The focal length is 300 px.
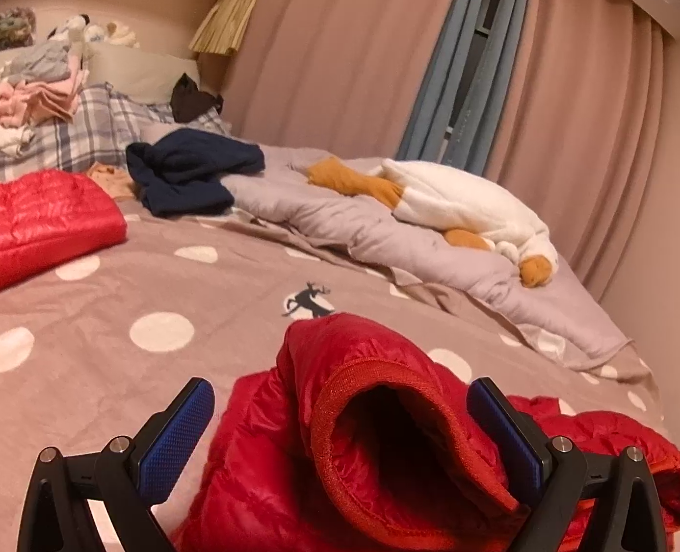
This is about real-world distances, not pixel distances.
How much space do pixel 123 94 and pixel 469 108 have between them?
1.40m

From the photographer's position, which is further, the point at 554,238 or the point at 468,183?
the point at 554,238

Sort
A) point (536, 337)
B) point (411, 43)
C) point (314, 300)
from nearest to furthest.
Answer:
point (314, 300) < point (536, 337) < point (411, 43)

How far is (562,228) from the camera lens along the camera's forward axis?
3.734 feet

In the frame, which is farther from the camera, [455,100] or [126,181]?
[455,100]

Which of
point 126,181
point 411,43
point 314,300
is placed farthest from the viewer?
point 411,43

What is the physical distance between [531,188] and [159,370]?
1.45 m

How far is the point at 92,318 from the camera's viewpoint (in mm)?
243

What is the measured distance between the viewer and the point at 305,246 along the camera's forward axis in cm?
54.2

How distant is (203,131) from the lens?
0.70m

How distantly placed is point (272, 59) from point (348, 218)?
1.27 m

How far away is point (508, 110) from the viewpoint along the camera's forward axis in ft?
3.40

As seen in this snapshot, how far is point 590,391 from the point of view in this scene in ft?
1.22

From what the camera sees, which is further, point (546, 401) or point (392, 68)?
point (392, 68)

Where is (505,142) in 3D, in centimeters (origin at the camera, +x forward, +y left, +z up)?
(109.1, -71.2, 59.4)

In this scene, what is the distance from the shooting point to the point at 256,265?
454 millimetres

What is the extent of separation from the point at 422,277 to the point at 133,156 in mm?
689

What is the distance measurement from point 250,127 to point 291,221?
1.10m

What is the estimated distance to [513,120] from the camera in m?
1.04

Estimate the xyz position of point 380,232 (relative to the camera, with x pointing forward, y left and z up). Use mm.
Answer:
(551, -75, 80)

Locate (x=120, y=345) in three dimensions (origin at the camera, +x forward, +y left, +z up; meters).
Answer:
(0.232, 0.213, -0.063)

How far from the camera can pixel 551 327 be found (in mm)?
495

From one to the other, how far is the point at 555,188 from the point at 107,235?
5.109ft
